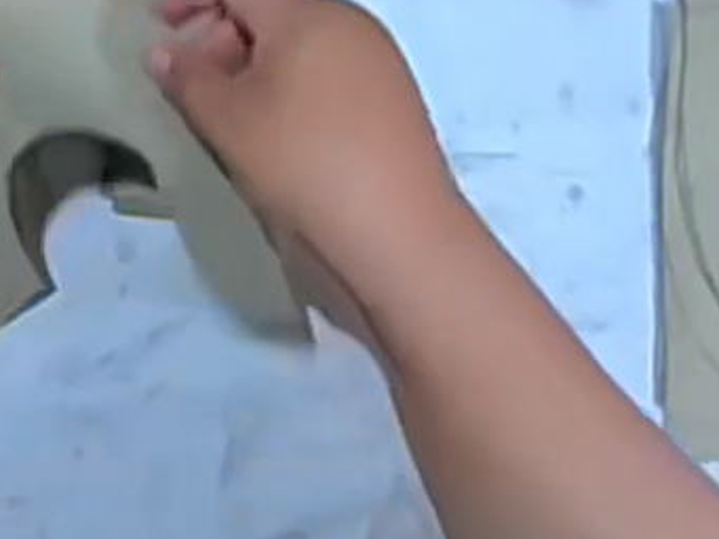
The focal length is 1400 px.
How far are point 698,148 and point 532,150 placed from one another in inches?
2.98

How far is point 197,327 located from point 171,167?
0.099m

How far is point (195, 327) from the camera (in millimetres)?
627

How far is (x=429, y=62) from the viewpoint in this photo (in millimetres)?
651

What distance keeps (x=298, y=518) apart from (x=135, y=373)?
0.096 meters

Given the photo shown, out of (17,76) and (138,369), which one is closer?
(17,76)

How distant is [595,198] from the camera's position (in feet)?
2.177

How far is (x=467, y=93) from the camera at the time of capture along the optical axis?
654 mm

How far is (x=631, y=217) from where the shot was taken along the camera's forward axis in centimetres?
66.4

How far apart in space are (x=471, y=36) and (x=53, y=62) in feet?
0.702

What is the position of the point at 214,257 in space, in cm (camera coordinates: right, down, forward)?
(-5.9, -0.5, 57.4)

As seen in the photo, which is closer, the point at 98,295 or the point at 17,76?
the point at 17,76

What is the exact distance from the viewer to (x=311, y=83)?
480mm

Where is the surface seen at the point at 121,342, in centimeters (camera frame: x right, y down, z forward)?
(-10.5, 3.3, 62.0)

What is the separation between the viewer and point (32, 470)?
1.999ft

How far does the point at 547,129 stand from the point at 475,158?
1.43 inches

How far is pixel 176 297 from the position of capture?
626 millimetres

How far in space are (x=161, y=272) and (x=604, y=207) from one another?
0.206m

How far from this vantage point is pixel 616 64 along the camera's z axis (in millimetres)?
662

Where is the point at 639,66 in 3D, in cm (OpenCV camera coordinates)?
(12.8, -9.4, 66.2)
